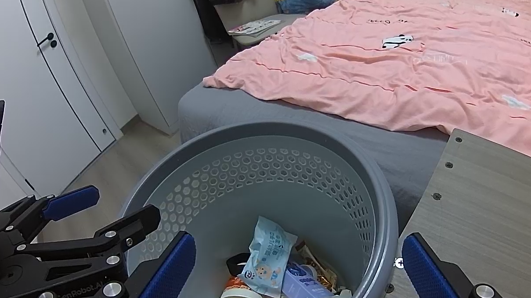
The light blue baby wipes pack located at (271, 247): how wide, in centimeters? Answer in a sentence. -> The physical width of the light blue baby wipes pack located at (271, 247) comes out to 5.5cm.
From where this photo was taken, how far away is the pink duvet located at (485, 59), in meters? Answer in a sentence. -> From where the picture was taken, the pink duvet located at (485, 59) is about 0.537m away.
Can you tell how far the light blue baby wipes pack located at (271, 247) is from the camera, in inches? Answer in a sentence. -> In this image, the depth of the light blue baby wipes pack located at (271, 247) is roughly 14.4in.
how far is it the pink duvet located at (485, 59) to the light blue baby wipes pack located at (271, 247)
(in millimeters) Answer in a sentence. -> From the pink duvet located at (485, 59) to the light blue baby wipes pack located at (271, 247) it is 667mm.
